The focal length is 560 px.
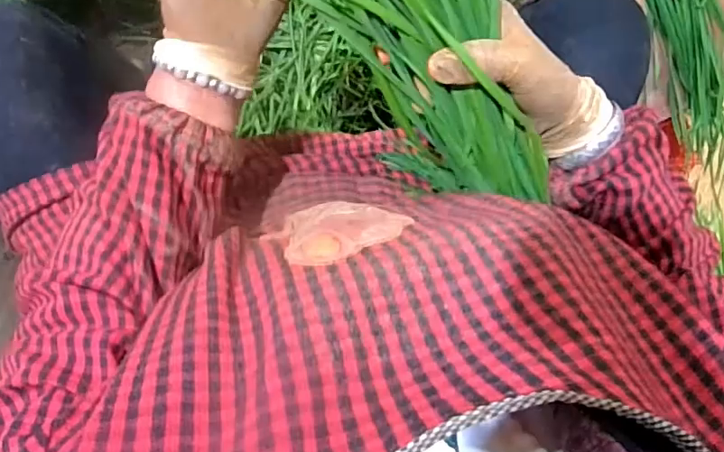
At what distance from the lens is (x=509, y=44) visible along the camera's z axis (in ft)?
0.99

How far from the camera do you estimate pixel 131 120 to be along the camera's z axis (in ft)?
1.00

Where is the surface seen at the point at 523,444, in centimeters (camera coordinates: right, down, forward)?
(7.0, 9.1, 21.1)

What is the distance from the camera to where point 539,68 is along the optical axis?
1.006 ft

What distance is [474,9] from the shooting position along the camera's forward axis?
29.6 cm

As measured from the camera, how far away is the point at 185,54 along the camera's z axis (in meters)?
0.32

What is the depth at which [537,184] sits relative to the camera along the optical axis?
35.2 centimetres

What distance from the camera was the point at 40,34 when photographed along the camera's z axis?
36.4cm

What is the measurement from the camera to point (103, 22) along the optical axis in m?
0.69

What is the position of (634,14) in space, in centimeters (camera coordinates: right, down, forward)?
(24.7, -16.5, 41.7)

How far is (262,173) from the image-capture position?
446 mm

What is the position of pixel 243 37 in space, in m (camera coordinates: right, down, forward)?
(-0.074, -0.118, 0.329)
